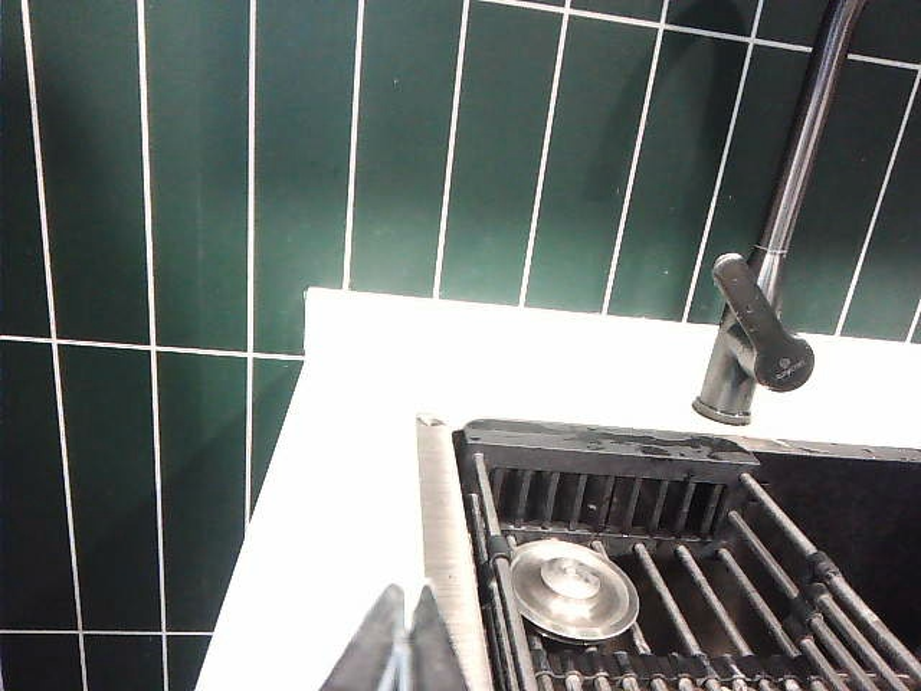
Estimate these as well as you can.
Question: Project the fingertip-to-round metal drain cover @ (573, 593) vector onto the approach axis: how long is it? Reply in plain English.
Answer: That'd be 0.208 meters.

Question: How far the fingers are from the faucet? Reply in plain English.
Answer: 0.424 meters.

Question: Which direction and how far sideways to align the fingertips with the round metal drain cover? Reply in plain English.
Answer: For the round metal drain cover: 0.068 meters to the right.

